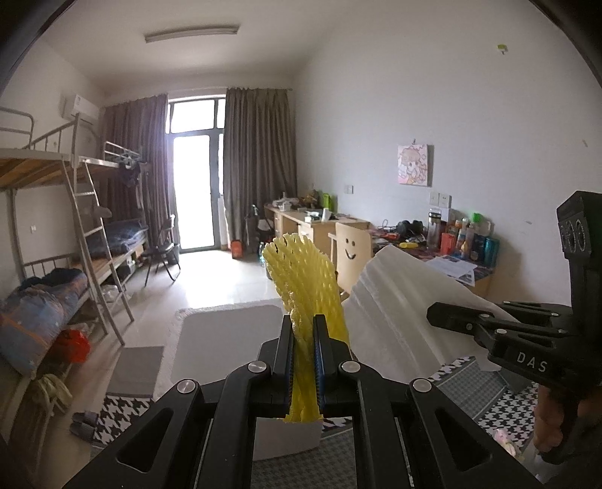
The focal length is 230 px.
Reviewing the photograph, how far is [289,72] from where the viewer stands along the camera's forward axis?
2.97 metres

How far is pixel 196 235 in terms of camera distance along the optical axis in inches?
141.30

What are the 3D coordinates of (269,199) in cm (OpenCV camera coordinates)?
(-53.5, -102.6, 369.6)

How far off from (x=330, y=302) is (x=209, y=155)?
3.93 metres

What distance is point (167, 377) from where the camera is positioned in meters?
0.19

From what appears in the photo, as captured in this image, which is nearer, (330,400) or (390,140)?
(330,400)

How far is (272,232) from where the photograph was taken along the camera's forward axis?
10.413 feet

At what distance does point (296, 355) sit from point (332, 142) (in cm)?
277.0

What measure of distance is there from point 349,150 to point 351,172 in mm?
235

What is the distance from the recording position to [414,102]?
124.5cm

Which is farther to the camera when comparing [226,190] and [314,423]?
[226,190]

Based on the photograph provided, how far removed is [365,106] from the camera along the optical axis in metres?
1.77

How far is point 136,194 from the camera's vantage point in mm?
2538

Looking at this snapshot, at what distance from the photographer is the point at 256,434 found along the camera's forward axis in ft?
0.66

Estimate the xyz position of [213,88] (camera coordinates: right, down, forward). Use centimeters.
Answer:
(-145.8, -284.1, 280.2)

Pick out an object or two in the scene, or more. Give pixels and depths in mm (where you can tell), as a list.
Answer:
- white sheet [395,301]: 183 mm
- yellow foam mesh fruit sleeve [301,282]

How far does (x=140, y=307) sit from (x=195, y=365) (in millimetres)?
2263

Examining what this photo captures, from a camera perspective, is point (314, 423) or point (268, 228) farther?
point (268, 228)
